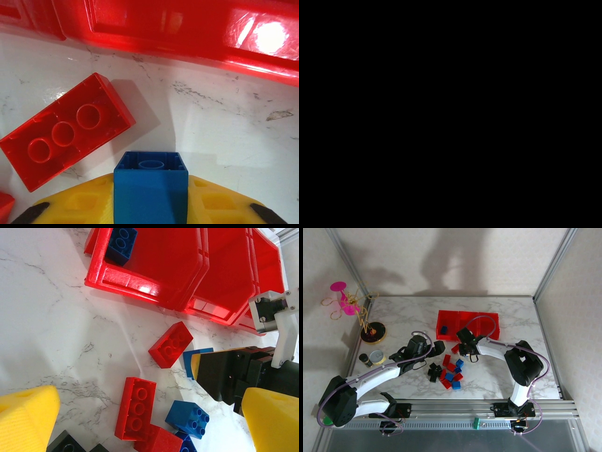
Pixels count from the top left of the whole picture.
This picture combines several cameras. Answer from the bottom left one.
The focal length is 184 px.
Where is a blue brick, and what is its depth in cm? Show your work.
Location: (187, 417)
Edges: (170, 409), (206, 425)
Apparent size = √((206 − 170)² + (425 − 409)²) = 39 px
Physical size ≈ 4.9 cm
Depth = focal length × physical size ÷ apparent size = 184 × 4.9 ÷ 39 = 23.1 cm
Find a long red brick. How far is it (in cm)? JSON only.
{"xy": [135, 408], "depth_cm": 20.1}
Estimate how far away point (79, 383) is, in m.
0.19
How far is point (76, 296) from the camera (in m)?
0.20
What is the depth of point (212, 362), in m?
0.21
